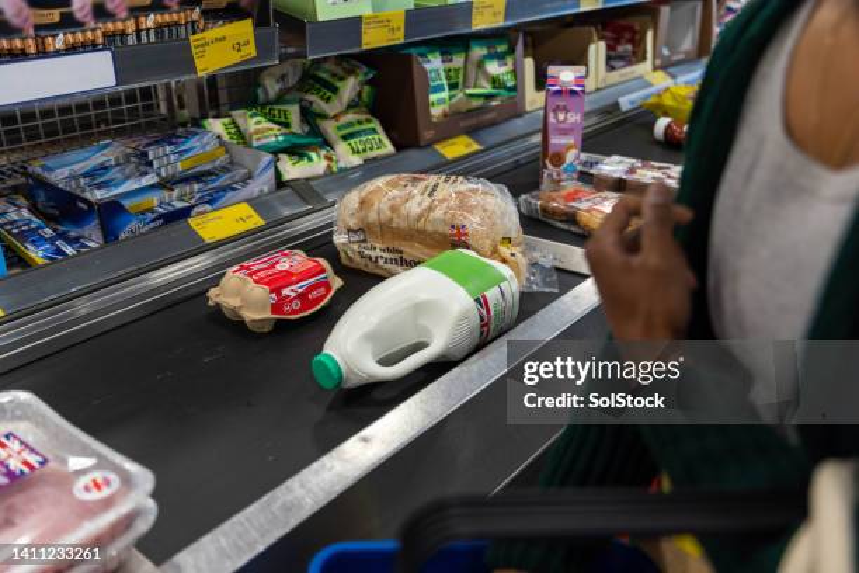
What distance separates the green packaged bag at (x=268, y=132) from the camera? 5.2 ft
Say the depth of the cardboard package at (x=416, y=101). 5.5 ft
Estimate depth: the stacked product box at (x=146, y=183). 4.7 ft
Depth estimate for the clear plastic bread packaging at (x=427, y=222), please. 4.5 ft
Quick one: depth of the plastic milk bottle? 4.0 ft
